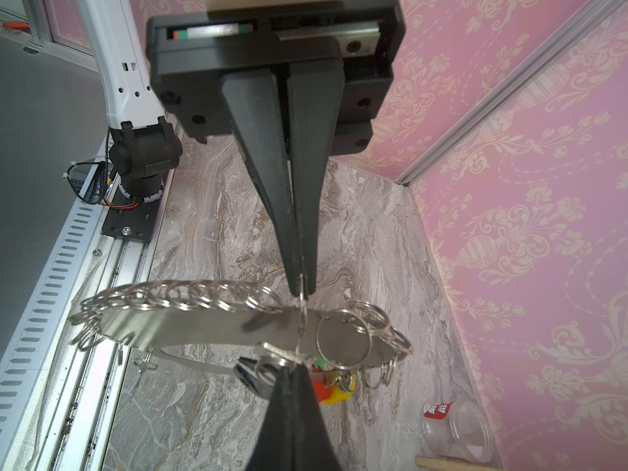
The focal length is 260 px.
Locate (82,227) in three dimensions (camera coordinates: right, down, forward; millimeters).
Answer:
(-362, -12, 382)

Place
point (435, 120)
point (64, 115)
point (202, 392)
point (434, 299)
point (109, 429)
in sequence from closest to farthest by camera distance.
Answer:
point (109, 429)
point (202, 392)
point (64, 115)
point (434, 299)
point (435, 120)

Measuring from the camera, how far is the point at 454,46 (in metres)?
0.632

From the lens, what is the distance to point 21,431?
269 mm

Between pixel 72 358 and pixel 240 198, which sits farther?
pixel 240 198

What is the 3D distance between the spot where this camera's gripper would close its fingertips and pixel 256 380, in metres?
0.038

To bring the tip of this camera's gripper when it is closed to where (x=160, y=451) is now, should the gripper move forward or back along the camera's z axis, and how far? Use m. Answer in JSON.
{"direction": "forward", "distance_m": 0.227}

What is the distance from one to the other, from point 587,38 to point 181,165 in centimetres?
90.3

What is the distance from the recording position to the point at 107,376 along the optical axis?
327 millimetres

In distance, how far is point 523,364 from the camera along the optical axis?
1.982ft

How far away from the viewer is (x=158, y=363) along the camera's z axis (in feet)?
1.179

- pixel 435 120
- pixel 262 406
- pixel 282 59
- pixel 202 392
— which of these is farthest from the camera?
pixel 435 120

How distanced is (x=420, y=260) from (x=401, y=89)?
0.433 m

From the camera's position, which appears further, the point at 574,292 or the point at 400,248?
the point at 400,248

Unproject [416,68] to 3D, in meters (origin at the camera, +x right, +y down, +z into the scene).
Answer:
(0.248, -0.384, 0.665)

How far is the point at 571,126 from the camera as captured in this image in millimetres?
610

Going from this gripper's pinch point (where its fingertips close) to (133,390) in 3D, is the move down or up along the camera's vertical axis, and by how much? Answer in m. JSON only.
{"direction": "down", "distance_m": 0.143}

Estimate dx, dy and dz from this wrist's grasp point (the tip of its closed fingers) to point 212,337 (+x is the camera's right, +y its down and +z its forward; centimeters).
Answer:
(-3.9, -0.3, 2.7)

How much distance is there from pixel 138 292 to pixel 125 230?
37.6 cm

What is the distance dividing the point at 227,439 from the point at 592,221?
29.10 inches

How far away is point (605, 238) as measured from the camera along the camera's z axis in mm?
537

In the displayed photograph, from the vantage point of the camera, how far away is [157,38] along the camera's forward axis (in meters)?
0.094

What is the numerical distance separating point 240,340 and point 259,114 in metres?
0.094

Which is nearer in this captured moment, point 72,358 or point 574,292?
point 72,358

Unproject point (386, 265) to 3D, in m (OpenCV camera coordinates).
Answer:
(0.181, 0.071, 0.693)

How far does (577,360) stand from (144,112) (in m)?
0.830

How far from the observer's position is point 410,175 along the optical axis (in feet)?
3.119
